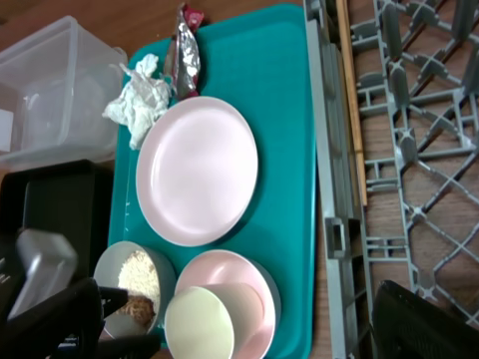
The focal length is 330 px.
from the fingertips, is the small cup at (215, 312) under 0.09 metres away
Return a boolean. False
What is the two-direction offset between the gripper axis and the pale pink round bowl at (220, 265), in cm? 1.8 centimetres left / 16.0 centimetres down
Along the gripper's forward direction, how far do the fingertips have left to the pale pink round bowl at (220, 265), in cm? ~20.7 centimetres
